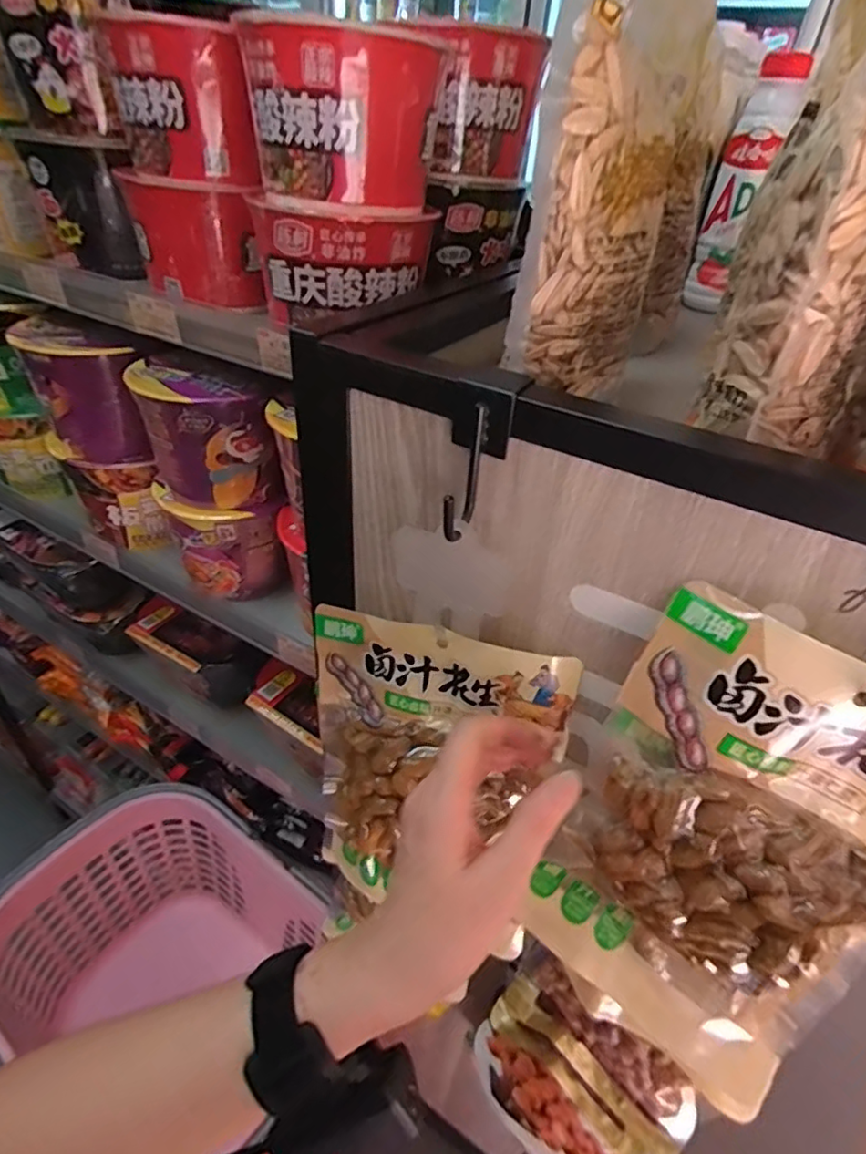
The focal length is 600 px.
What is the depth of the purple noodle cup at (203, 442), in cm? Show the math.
Edge pixels: (132, 398), (269, 398)
Actual size ~ 11.8 cm
Size in the image = 269 - 132 = 137 px
Distance from the camera = focal length * actual size / size in the image = 600 * 11.8 / 137 = 51.7 cm
